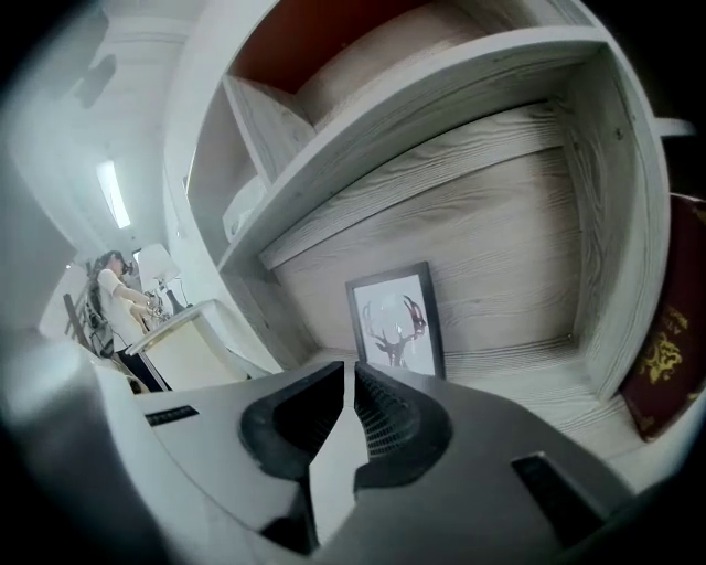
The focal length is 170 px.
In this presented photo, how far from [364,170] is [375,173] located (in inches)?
0.69

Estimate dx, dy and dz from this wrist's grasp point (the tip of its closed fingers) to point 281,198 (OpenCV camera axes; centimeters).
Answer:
(-6.7, -13.9, 5.2)

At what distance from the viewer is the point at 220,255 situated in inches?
13.46

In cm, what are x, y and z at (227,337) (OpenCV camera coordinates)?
(-132.0, 61.6, 148.4)

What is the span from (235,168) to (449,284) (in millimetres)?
526

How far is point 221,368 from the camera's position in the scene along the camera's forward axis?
0.714 m

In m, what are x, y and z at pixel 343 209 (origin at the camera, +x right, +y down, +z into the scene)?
(-0.013, -0.109, 0.247)

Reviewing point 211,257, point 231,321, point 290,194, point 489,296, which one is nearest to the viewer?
point 290,194

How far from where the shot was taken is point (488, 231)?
17.4 cm

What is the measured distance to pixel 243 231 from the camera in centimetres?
20.2

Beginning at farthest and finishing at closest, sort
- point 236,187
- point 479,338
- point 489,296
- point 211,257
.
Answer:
point 236,187 → point 211,257 → point 479,338 → point 489,296

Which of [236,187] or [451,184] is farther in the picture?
[236,187]

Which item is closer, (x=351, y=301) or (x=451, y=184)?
(x=451, y=184)

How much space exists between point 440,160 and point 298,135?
192 millimetres

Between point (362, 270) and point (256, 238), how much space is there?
7.71 inches

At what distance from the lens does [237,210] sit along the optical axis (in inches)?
9.35

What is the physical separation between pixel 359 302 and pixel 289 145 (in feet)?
0.873

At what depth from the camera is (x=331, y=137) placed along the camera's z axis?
0.097 metres

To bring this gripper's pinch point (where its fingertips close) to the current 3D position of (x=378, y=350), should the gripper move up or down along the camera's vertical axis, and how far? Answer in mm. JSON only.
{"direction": "down", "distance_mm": 73}

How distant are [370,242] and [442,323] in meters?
0.188

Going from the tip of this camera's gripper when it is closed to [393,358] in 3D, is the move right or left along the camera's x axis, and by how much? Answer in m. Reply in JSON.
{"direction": "right", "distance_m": 0.077}

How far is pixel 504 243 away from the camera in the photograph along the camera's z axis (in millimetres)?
169

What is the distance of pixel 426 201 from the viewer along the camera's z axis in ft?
0.650

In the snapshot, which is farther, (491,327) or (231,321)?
(231,321)

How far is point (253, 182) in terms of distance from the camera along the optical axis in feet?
0.721

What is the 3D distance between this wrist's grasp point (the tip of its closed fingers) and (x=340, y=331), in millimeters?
319

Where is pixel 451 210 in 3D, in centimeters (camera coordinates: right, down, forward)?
(12.9, -8.9, 18.7)
